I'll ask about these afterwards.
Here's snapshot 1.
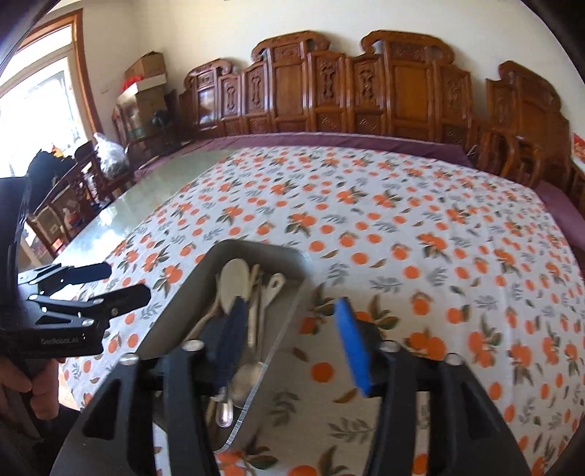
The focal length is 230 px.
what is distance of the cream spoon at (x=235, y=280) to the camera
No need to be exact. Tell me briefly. About 24 centimeters.
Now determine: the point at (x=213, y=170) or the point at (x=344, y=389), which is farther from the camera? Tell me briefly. The point at (x=213, y=170), it's more distant.
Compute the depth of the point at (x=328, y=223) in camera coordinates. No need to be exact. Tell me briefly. About 34 centimeters from the camera.
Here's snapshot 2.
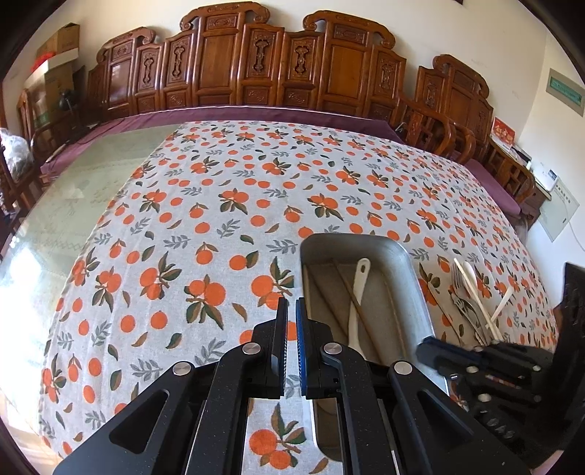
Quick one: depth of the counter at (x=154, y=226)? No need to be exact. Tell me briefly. 28 centimeters.
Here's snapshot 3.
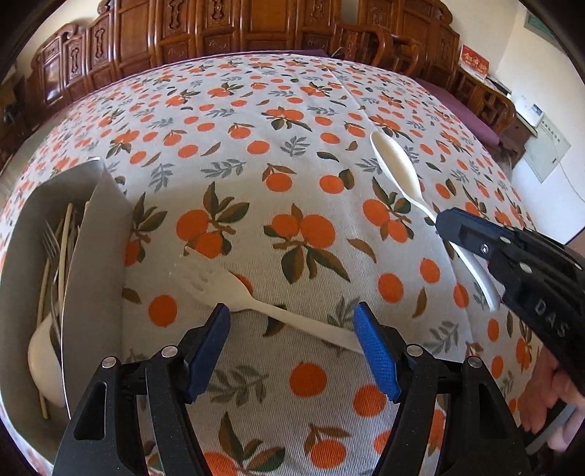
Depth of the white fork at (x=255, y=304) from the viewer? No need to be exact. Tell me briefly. 13 centimeters from the camera.
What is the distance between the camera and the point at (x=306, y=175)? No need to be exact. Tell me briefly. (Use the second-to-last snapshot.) 39 centimeters from the camera.
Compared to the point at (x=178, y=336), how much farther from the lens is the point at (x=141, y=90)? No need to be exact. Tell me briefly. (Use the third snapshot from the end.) The point at (x=141, y=90) is 97 centimeters farther back.
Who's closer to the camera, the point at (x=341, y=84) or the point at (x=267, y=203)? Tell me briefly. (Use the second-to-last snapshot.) It looks like the point at (x=267, y=203) is nearer.
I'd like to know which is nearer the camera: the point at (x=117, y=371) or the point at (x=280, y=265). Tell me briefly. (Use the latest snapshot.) The closer one is the point at (x=117, y=371).
